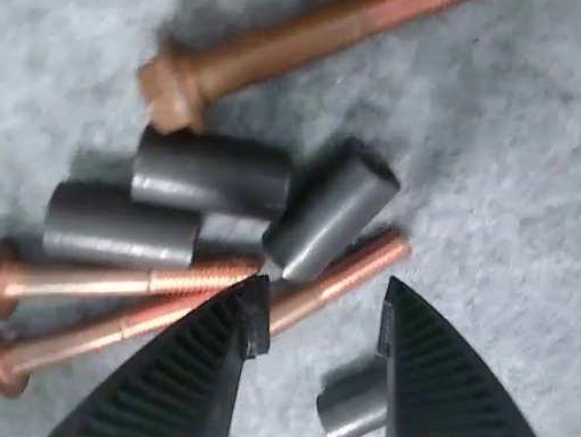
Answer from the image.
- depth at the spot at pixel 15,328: 6.2 in.
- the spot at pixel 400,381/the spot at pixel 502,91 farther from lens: The spot at pixel 502,91.
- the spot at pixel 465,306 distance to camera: 6.4 in.
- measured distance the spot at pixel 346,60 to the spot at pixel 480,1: 1.2 in.
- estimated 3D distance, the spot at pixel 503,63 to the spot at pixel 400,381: 3.0 in.
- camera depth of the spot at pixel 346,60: 4.6 in.
